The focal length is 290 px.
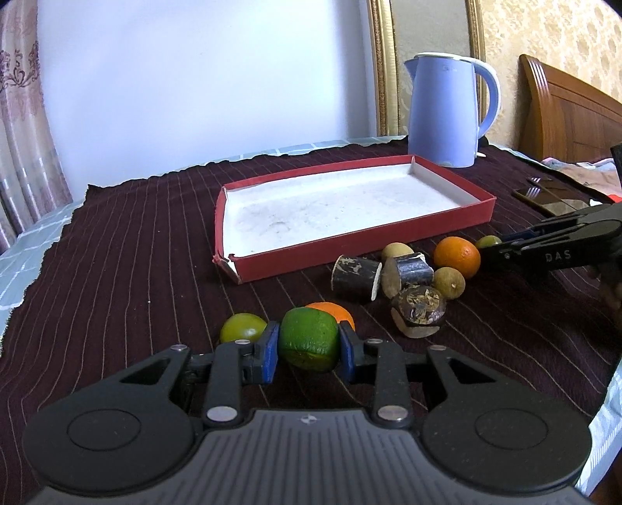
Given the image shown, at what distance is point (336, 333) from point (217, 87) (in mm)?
943

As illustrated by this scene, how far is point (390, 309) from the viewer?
22.4 centimetres

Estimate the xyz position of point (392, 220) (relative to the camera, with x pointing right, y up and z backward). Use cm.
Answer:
(10.0, 4.5, -33.8)

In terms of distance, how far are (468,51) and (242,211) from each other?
94.2 centimetres

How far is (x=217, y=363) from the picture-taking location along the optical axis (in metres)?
0.086

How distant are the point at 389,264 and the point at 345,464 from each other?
0.653 ft

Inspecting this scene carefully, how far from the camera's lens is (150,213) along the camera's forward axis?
0.439 meters

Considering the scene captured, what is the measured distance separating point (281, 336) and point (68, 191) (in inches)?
50.01

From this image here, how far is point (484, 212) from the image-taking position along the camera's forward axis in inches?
12.10

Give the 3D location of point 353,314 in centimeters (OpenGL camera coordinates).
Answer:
(3.5, -4.4, -22.4)

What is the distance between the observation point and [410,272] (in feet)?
0.717

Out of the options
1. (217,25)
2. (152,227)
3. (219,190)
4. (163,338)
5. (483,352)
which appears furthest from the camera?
(217,25)

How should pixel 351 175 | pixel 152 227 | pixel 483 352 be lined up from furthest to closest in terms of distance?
pixel 351 175, pixel 152 227, pixel 483 352

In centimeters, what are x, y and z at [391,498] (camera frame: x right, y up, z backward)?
(1.4, -4.1, -3.5)

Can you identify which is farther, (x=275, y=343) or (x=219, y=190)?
(x=219, y=190)

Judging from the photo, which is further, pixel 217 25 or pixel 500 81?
pixel 500 81

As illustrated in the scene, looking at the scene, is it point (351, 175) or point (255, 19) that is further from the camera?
point (255, 19)

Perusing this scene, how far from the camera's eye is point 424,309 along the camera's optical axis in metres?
0.191

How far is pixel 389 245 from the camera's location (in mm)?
261

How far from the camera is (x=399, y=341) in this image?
196mm

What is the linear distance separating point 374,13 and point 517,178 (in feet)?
2.062

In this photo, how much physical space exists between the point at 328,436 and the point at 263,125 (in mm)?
981

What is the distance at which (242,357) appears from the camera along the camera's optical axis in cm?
10.2
